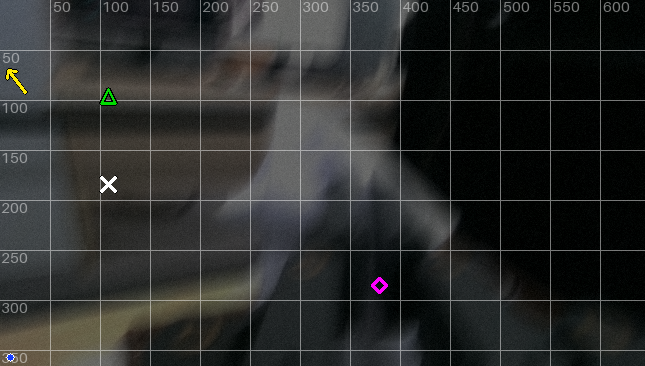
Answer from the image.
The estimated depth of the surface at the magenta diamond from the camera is 8.7 cm.
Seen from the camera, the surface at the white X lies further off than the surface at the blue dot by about 94.2 cm.
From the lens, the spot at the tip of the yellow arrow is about 101.4 cm away.
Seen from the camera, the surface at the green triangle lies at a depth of 115.2 cm.
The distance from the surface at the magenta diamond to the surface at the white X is 147.6 cm.
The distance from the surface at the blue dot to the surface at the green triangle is 98.0 cm.
